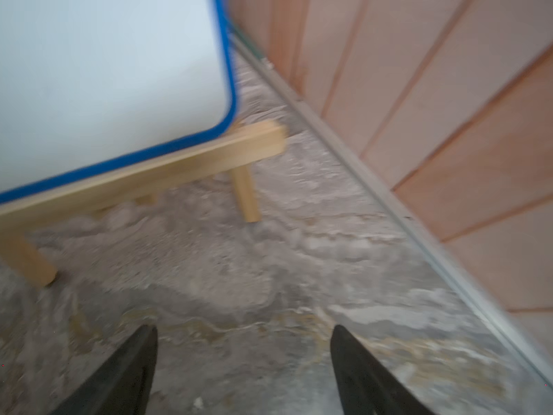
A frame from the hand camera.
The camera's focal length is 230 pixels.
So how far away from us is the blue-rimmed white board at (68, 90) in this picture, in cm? 9.5 cm.
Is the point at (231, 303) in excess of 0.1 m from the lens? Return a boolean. True
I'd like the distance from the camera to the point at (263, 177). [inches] 9.1 in.
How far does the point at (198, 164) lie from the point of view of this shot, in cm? 12.6 cm.
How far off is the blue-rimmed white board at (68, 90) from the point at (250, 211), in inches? 5.3 in.
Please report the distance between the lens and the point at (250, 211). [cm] 19.3 cm.
